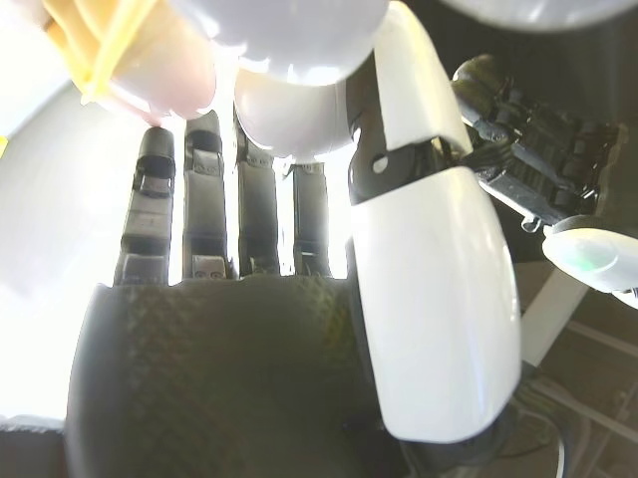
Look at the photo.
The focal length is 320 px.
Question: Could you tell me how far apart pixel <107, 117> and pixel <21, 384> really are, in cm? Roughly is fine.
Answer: Somewhere around 31 centimeters.

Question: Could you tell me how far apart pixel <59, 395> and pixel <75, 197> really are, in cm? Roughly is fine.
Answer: Somewhere around 24 centimeters.

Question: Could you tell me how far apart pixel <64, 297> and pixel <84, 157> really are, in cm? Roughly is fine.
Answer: Somewhere around 15 centimeters.

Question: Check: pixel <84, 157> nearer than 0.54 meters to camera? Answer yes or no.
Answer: yes

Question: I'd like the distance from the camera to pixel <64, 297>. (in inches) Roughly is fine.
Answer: I'd estimate 13 inches.

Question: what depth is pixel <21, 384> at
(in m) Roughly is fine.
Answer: I'd say 0.34 meters.

